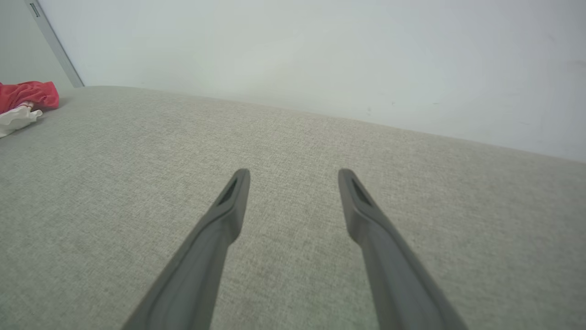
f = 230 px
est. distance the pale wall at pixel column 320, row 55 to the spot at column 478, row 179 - 32.6 cm
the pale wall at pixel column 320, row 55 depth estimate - 41.3 cm
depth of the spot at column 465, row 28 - 31.1 cm
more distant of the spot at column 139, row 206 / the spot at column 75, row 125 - The spot at column 75, row 125
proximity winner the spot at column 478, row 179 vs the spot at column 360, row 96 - The spot at column 478, row 179
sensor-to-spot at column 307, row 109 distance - 48.6 cm
